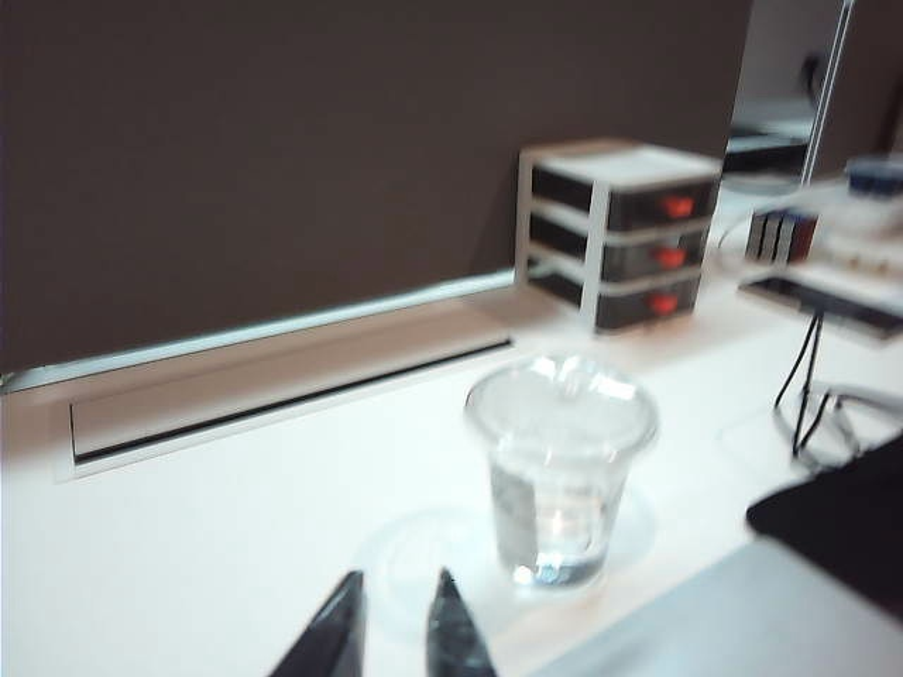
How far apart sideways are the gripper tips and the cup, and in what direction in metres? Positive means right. +0.055
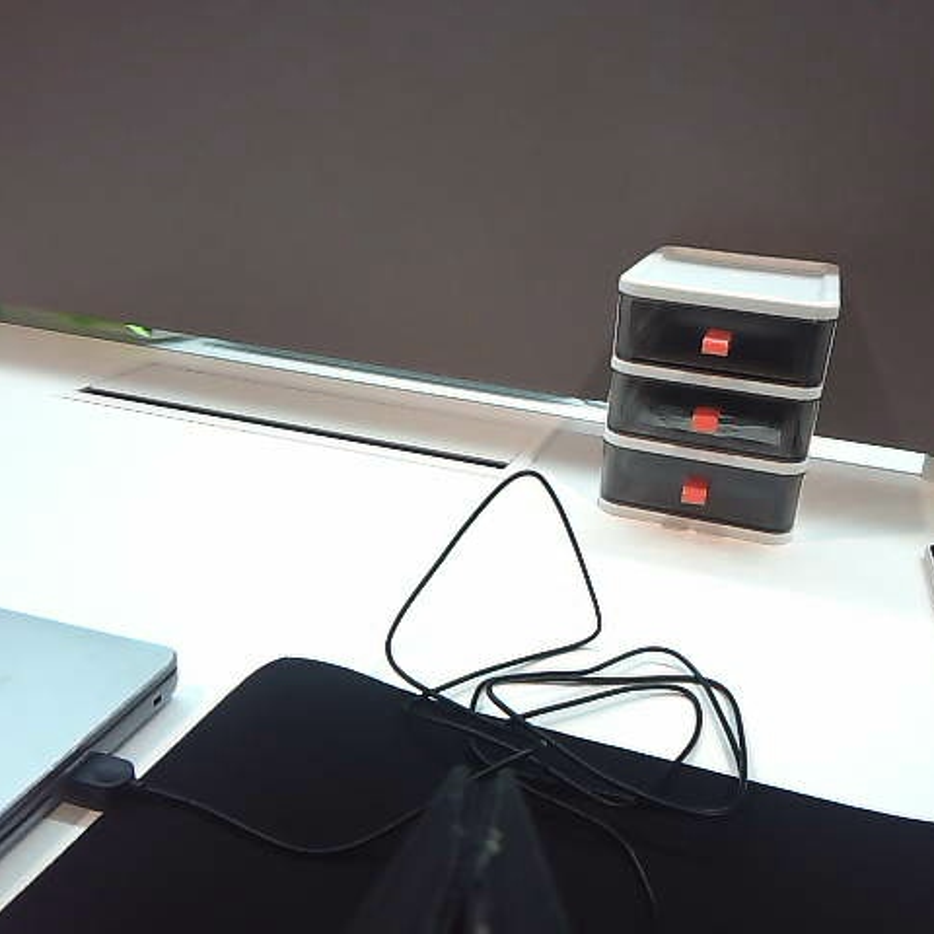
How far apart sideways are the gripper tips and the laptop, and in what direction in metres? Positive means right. -0.205
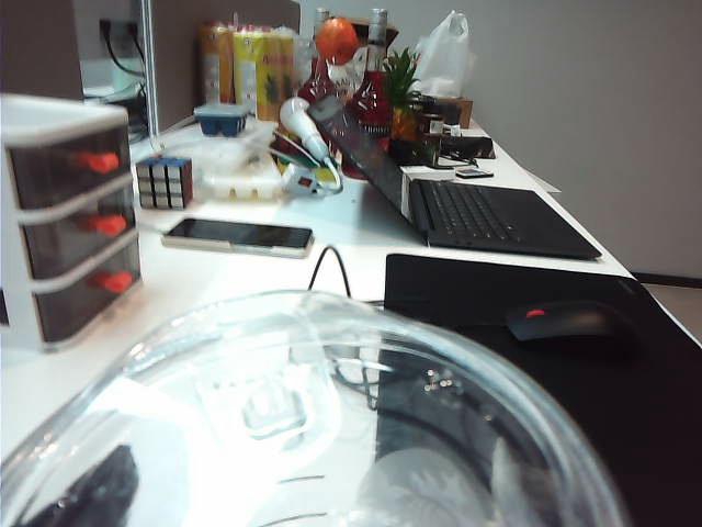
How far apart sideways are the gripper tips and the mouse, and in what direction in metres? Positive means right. +0.177
